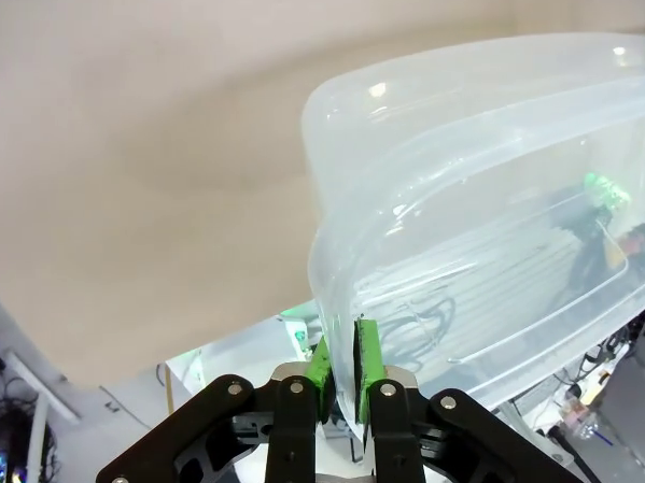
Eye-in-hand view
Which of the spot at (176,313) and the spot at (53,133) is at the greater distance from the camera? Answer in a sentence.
The spot at (176,313) is further away.
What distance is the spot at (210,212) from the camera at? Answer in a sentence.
Its depth is about 31.2 cm.
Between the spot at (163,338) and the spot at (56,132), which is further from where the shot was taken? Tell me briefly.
The spot at (163,338), I'd say.
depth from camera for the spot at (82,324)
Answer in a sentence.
The depth is 28.6 cm.
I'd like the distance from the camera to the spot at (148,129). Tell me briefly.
Approximately 26.4 cm.
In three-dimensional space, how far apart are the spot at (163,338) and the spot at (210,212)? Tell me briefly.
Somewhere around 12.6 cm.
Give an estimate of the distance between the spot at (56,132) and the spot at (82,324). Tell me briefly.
Straight line: 16.1 cm.
